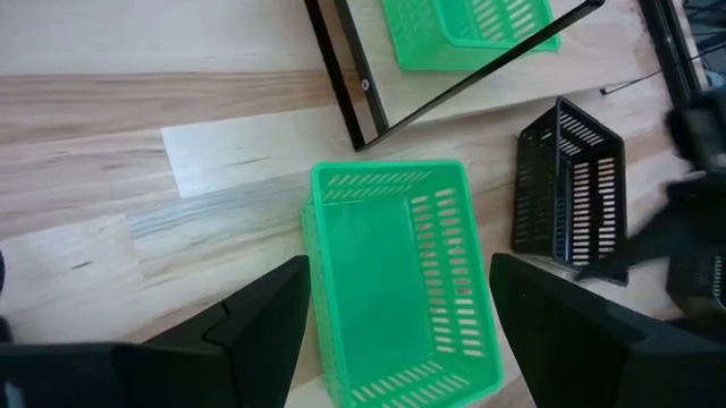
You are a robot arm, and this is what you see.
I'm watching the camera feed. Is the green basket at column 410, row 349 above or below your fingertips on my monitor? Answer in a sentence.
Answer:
In the picture, the green basket at column 410, row 349 is below the fingertips.
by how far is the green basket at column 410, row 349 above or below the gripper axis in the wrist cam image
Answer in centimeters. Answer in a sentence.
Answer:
In the end effector frame, the vertical misalignment between the approach axis and the green basket at column 410, row 349 is 13.9 centimeters down.
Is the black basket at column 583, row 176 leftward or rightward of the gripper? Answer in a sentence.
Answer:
Relative to my fingers, the black basket at column 583, row 176 is on my right.
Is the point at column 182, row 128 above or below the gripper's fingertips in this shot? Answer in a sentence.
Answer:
The point at column 182, row 128 appears above the gripper's fingertips in the shot.
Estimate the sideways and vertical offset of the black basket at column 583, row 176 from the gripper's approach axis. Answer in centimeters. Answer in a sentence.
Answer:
The sideways and vertical offset from the gripper's axis to the black basket at column 583, row 176 is 21.7 centimeters right and 4.4 centimeters down.
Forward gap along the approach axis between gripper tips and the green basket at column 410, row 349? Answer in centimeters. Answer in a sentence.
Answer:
The fingertips would draw level with the green basket at column 410, row 349 after a forward move of 12.7 centimeters.
